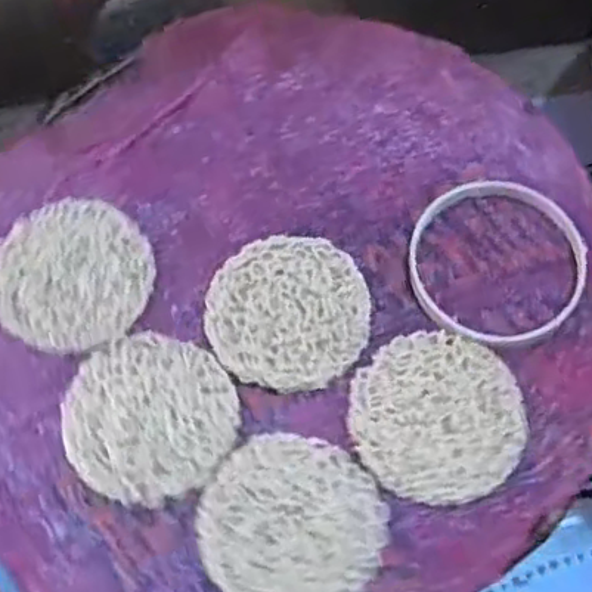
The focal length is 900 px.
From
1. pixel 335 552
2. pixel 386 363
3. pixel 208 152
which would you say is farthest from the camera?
pixel 208 152

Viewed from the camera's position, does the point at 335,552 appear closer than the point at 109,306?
Yes

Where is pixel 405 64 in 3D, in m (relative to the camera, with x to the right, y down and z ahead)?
(0.062, -0.131, 0.501)

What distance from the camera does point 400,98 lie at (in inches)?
19.55

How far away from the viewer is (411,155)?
486 millimetres

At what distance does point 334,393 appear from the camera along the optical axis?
16.95 inches

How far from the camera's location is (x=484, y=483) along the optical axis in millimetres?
402

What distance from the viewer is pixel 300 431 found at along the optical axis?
0.424m

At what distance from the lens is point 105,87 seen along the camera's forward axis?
51.0 centimetres

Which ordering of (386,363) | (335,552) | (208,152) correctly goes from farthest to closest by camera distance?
(208,152), (386,363), (335,552)

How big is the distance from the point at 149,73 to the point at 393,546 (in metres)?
0.292

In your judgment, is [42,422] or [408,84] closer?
[42,422]

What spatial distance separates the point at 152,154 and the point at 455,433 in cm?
22.4

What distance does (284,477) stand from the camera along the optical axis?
16.09 inches

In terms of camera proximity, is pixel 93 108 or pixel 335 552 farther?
pixel 93 108

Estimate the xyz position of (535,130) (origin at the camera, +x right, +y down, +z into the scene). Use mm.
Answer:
(129, -89, 478)

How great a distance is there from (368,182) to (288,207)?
0.045 meters

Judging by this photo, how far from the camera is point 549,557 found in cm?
59.6

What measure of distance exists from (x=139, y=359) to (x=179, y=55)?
18.3 cm

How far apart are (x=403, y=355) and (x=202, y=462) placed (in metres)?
0.107

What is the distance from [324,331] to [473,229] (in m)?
0.100

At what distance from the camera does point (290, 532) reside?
0.396 meters

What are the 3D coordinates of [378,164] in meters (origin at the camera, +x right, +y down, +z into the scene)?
(0.045, -0.071, 0.485)
